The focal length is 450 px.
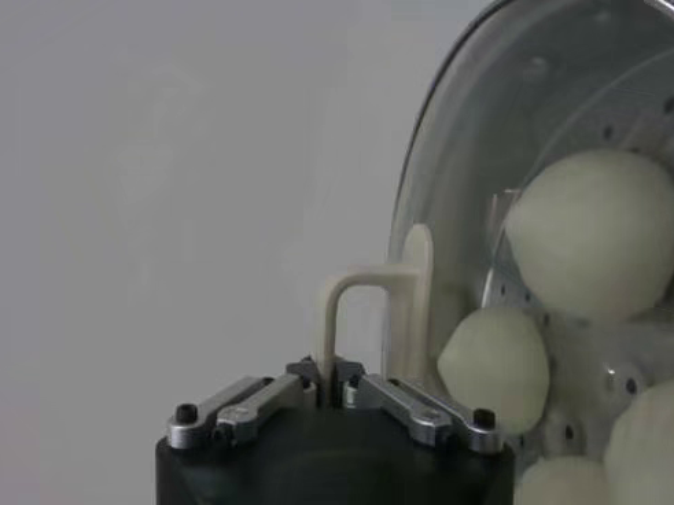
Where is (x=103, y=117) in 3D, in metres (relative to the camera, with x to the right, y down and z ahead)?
(-0.249, -0.144, 0.466)

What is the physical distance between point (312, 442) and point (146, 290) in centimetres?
38.1

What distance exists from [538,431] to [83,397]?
1.443 feet

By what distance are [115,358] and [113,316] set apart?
0.046 m

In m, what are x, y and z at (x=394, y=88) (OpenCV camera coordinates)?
(0.066, -0.189, 0.533)

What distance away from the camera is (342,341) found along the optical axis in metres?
0.519

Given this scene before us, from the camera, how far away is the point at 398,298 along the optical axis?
239mm

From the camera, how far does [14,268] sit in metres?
0.448

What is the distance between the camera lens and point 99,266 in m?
0.469

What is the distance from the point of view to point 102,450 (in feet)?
1.528

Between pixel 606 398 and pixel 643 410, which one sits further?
pixel 606 398

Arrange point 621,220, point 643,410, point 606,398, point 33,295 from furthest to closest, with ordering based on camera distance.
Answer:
point 33,295
point 606,398
point 621,220
point 643,410

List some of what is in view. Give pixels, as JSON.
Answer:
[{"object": "glass", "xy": [468, 165]}]

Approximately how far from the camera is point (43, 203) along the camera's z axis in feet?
1.487

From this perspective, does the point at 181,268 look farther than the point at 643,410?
Yes

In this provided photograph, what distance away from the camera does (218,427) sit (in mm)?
153

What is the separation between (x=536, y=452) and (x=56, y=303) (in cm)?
46.1

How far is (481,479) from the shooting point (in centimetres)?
13.9
